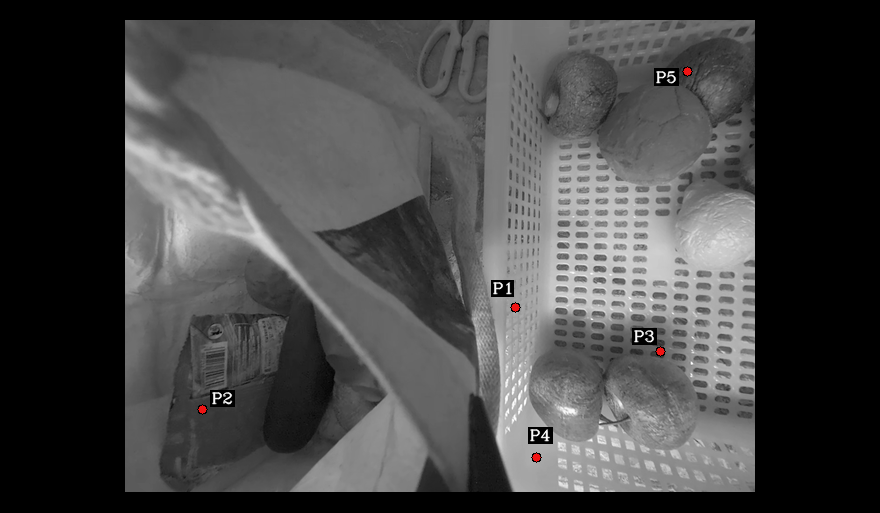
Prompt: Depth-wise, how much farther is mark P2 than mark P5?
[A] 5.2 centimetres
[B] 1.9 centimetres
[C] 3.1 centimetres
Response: A

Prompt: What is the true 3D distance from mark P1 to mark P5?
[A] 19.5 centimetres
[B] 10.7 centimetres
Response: A

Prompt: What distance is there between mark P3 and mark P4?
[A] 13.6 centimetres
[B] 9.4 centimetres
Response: A

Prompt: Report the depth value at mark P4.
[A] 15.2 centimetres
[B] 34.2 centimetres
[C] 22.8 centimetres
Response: C

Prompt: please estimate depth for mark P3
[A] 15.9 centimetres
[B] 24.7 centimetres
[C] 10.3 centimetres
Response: B

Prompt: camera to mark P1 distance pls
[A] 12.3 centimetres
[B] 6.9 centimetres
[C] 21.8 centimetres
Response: C

